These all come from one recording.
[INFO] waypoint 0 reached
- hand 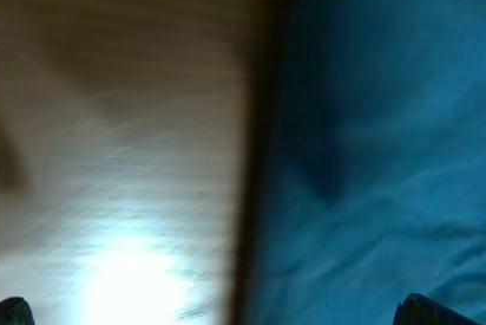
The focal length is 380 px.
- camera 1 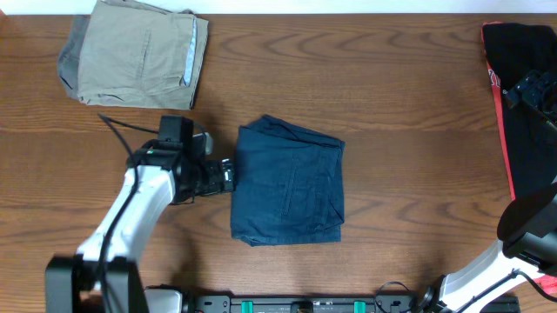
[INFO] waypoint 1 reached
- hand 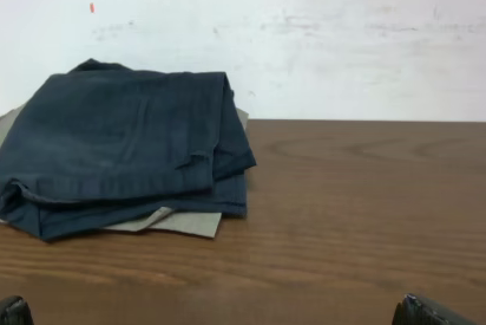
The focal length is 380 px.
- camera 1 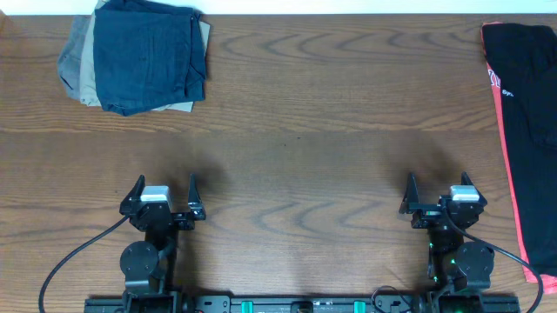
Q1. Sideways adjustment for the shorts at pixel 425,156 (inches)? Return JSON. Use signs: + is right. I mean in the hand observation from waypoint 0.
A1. {"right_in": 3.7}

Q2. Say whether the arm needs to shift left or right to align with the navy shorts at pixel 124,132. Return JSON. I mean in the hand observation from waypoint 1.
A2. {"estimate": "left"}

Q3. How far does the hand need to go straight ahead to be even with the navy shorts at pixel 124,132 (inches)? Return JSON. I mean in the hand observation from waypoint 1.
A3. {"estimate_in": 12.6}

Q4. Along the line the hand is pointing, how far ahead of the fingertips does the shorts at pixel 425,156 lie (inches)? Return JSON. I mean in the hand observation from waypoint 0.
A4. {"estimate_in": 3.4}

